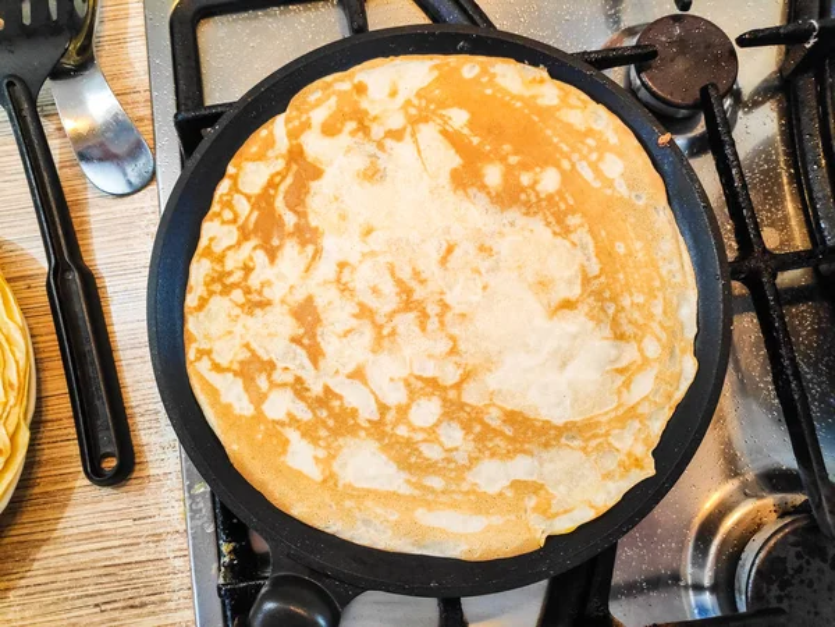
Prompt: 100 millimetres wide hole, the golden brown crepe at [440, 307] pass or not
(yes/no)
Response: No.

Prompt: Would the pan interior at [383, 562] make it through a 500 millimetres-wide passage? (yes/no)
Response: Yes.

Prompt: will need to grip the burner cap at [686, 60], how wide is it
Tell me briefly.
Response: A gripper closing on the burner cap at [686, 60] needs an opening of about 49 millimetres.

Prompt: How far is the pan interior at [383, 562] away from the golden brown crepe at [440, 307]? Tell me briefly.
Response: The pan interior at [383, 562] and the golden brown crepe at [440, 307] are 113 millimetres apart.

